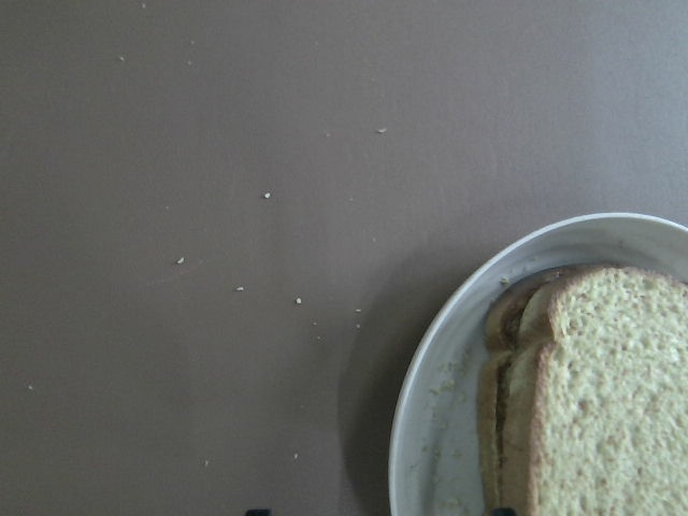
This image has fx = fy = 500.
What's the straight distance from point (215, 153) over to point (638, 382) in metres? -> 0.180 metres
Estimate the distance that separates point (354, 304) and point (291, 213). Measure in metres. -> 0.045 metres
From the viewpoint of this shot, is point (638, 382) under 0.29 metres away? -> yes
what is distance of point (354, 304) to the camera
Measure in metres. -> 0.206 metres
